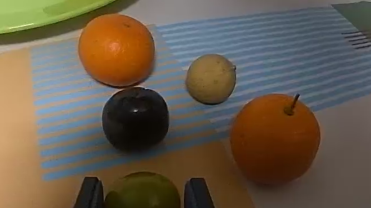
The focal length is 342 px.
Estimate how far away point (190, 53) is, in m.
0.211
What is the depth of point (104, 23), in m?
0.174
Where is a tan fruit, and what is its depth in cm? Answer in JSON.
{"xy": [210, 77], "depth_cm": 16.8}
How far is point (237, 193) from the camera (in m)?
0.145
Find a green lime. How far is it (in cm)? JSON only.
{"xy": [140, 205], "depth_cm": 11.7}
